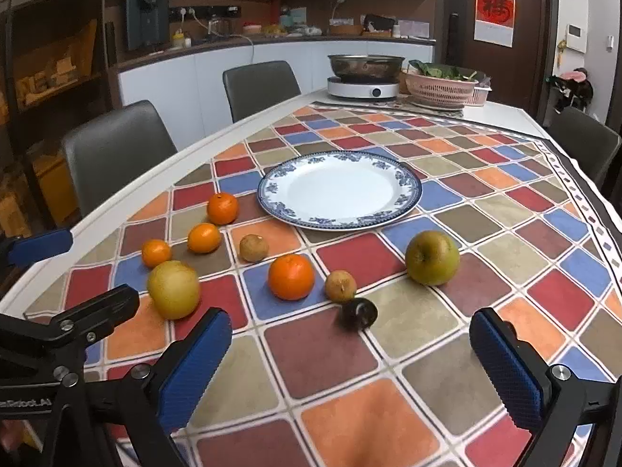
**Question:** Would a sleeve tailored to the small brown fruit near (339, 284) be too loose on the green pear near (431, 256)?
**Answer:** No.

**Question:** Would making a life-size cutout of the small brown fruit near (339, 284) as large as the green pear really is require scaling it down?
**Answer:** No.

